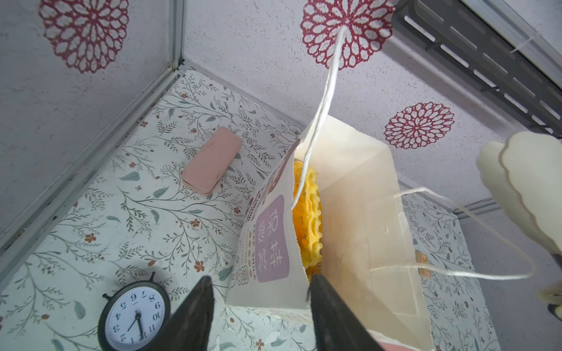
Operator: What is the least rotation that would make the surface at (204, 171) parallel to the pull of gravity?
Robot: 87°
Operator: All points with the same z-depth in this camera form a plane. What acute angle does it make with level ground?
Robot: 40°
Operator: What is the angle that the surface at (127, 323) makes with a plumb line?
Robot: 84°
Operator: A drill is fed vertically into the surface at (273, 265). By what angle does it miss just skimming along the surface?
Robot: 3°
